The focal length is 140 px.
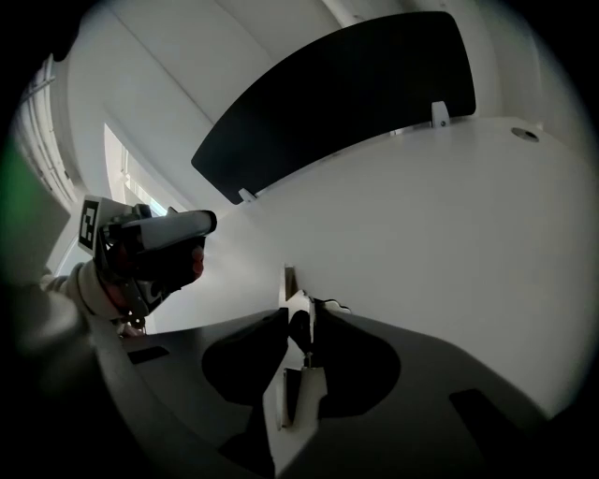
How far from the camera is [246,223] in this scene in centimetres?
40.9

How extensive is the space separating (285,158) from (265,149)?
6.3 cm

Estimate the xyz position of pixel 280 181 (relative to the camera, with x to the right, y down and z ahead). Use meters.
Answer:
(-0.066, -0.180, 0.424)

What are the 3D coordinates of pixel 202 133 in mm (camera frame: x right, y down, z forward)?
(-391, -419, 412)

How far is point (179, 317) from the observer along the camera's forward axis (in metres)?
0.33

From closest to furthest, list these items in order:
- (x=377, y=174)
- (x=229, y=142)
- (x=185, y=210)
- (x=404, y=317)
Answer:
1. (x=404, y=317)
2. (x=377, y=174)
3. (x=229, y=142)
4. (x=185, y=210)

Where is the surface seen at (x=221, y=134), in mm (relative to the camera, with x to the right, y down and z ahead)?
(-227, -298, 315)

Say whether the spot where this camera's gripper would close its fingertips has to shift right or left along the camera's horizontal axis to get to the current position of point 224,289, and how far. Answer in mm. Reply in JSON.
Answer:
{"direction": "left", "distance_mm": 163}

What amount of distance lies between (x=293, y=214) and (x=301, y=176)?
0.16 metres

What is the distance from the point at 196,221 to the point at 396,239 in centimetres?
21.6

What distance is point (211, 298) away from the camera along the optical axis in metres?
0.29

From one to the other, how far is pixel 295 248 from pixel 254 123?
1.086 ft

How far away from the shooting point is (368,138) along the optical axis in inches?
10.58

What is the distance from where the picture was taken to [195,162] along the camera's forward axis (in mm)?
397

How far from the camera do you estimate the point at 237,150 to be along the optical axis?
0.35 meters

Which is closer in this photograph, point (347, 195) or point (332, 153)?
point (347, 195)

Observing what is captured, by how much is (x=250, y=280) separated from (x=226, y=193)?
0.40 metres

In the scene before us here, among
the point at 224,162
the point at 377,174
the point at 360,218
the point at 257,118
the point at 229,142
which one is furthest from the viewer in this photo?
the point at 224,162

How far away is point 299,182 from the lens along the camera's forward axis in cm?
36.6

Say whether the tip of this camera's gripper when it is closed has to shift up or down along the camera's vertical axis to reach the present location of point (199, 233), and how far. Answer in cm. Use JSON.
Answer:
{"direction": "up", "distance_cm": 5.9}

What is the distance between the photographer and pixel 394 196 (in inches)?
6.87

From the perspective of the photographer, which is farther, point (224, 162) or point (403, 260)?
point (224, 162)

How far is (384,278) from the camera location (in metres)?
0.13

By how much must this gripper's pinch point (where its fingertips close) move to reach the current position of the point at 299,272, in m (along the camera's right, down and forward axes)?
(0.005, -0.005, 0.090)

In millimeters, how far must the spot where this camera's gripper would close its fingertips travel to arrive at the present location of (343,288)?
70

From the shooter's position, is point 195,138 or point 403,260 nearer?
point 403,260

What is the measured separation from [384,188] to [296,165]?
255 millimetres
